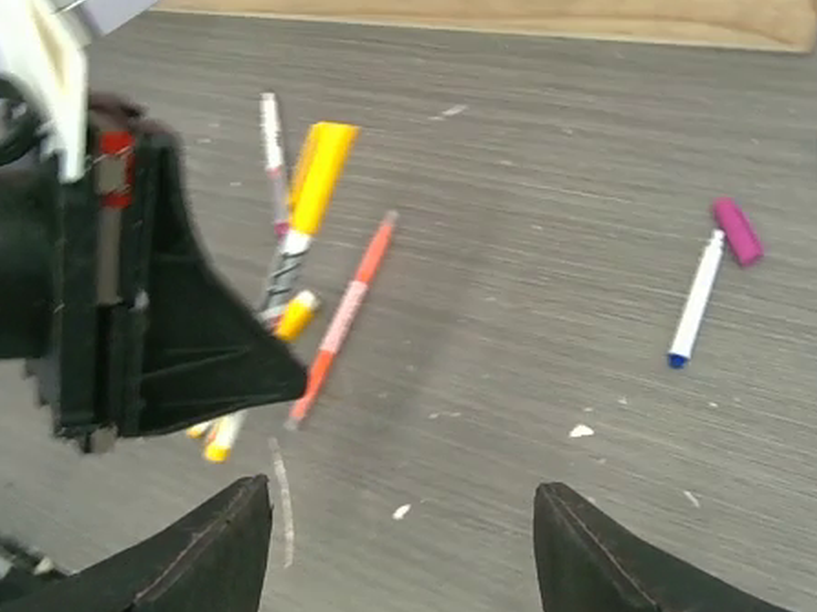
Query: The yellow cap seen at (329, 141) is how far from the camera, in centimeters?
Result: 25.6 cm
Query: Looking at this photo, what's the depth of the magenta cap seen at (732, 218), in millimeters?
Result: 388 mm
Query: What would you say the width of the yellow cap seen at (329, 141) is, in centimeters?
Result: 1.6 cm
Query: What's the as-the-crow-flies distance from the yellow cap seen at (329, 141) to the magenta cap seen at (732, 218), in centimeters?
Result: 24.2 cm
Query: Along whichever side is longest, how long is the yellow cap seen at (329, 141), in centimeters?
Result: 4.0 cm
